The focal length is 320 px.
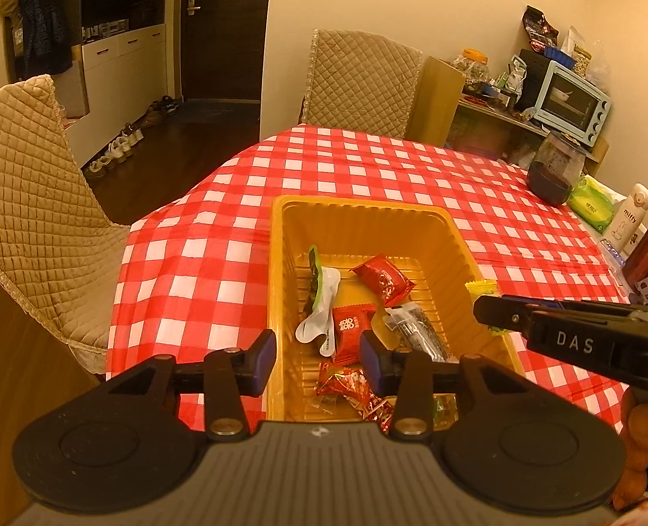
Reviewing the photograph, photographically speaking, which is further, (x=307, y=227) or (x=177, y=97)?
(x=177, y=97)

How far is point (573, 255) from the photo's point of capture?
0.471m

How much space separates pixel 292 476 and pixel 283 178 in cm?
47.4

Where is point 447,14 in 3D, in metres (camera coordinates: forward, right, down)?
(0.985, 0.556, -1.097)

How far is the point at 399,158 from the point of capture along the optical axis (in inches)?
23.70

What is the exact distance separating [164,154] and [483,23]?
2114 millimetres

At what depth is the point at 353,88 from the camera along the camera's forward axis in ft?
3.532

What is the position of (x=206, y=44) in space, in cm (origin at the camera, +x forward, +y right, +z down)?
(229.9, -110.2, -207.3)

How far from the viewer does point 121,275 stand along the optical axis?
0.338 m

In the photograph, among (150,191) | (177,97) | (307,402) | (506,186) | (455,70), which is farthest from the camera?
(177,97)

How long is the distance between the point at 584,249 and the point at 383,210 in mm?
506

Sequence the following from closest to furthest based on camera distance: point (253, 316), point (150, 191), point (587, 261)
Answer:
point (253, 316)
point (587, 261)
point (150, 191)

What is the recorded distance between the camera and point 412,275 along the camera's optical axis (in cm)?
37.5

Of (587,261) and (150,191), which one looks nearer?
(587,261)

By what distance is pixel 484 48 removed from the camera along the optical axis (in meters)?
1.070

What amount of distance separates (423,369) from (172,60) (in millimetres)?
3260

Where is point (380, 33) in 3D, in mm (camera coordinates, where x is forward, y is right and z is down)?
(1084, 252, -996)

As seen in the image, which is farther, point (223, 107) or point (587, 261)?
point (223, 107)

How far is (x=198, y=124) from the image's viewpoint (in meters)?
2.307

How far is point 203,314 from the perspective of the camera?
297 mm

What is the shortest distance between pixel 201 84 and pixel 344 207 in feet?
10.147

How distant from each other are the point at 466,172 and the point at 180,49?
9.892 feet

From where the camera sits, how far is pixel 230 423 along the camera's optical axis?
61mm
